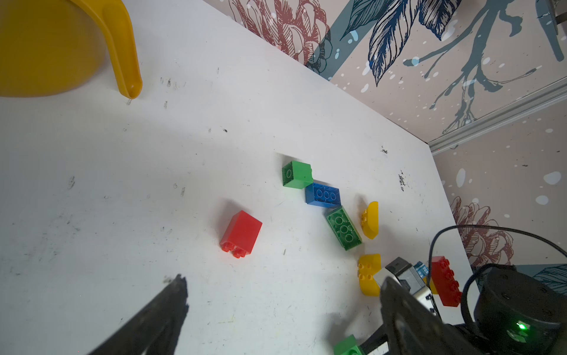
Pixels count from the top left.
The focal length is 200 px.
(1) Would the small green brick at x=296, y=174 remain out ahead of the end effector after it moves 44 centimetres forward? Yes or no?
Solution: No.
(2) How far from the tips of my gripper is the blue brick at x=322, y=194?
Solution: 25.9 centimetres.
(3) How much more forward travel do the fingers need to be level with the long red brick at x=446, y=281?
Solution: 15.0 centimetres.
(4) Which is in closer range of the fingertips, the long green brick at x=344, y=228 or the yellow half-round brick at x=369, y=220?
Solution: The long green brick.
(5) Looking at this frame, should the TCP go left to align with the long red brick at x=446, y=281? Yes or no?
Solution: No.
(6) left or right for the small green brick at x=296, y=174
Solution: Right.
